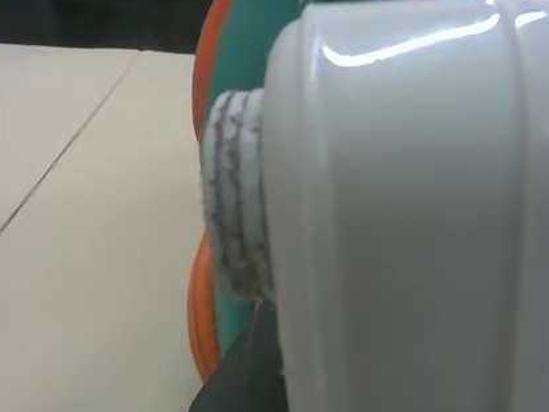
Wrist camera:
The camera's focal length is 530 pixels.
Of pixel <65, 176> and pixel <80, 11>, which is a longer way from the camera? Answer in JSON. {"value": "pixel <80, 11>"}
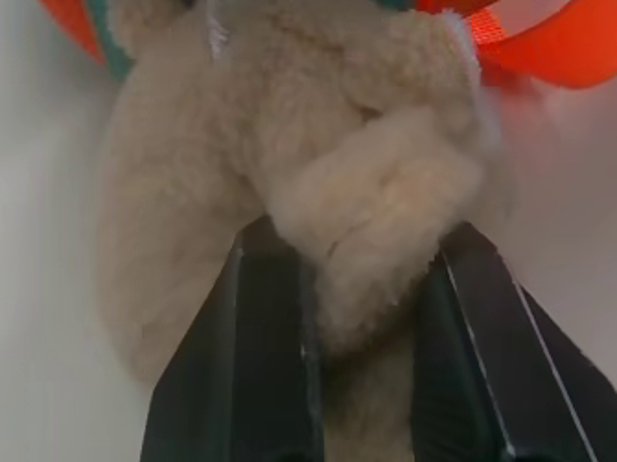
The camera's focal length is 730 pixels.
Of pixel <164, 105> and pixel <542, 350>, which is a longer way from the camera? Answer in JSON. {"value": "pixel <164, 105>"}
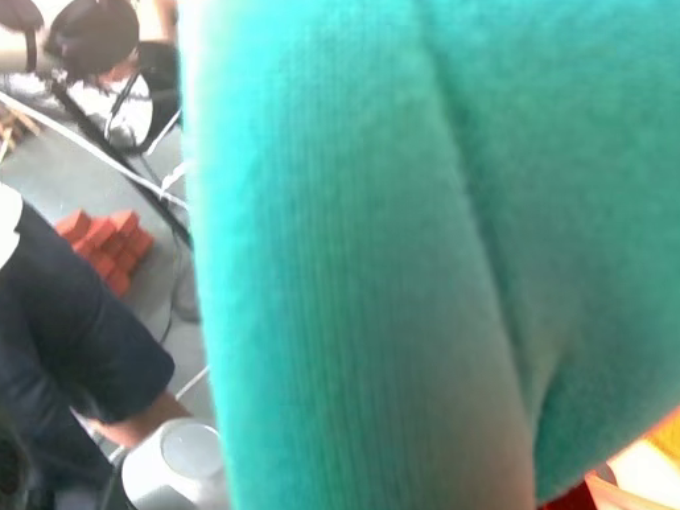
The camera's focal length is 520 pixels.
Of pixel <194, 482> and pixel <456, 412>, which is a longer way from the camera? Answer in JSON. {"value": "pixel <194, 482>"}
